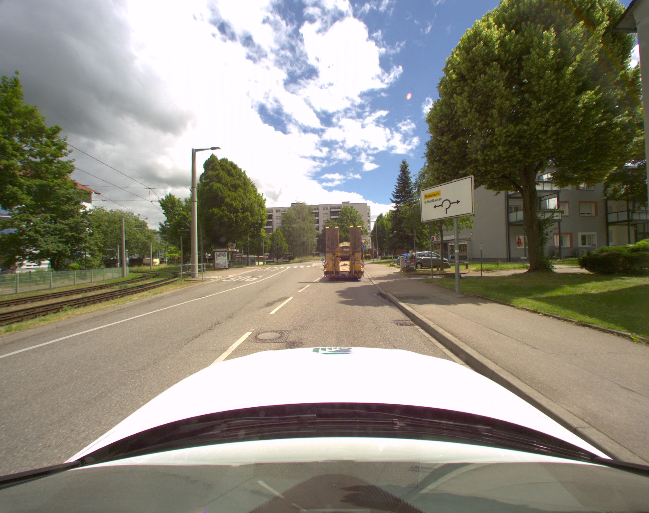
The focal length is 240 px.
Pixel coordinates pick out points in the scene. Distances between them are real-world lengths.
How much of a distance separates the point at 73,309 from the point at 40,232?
21.9 meters

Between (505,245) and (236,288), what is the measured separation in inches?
995

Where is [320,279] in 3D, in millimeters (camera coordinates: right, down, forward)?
(-612, 1667, 16464)

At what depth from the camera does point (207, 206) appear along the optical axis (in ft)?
91.9

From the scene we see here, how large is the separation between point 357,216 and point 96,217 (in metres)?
64.1

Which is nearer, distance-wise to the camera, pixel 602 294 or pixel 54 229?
pixel 602 294

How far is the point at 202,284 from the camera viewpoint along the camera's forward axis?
1417 centimetres

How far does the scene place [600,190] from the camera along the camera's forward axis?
85.5ft

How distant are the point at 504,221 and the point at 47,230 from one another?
138 feet

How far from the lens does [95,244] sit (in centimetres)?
2667

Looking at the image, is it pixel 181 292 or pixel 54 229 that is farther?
pixel 54 229

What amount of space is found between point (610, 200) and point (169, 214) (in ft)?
209

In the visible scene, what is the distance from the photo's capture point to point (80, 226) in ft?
74.9

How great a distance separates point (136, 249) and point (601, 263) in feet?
327

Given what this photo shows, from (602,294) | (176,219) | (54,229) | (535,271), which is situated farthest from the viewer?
(176,219)

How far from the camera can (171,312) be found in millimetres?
6928

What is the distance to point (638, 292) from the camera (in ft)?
22.2

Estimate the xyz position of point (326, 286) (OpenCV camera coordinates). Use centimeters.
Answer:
(-15, 166, 1309)

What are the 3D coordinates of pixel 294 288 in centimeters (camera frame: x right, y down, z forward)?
(-172, 164, 1224)

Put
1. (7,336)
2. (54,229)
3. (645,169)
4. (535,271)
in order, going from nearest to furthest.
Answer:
(7,336)
(645,169)
(535,271)
(54,229)

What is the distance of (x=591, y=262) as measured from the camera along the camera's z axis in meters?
11.0

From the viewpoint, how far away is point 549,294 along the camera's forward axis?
7.42 meters

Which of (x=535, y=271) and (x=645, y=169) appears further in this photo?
(x=535, y=271)
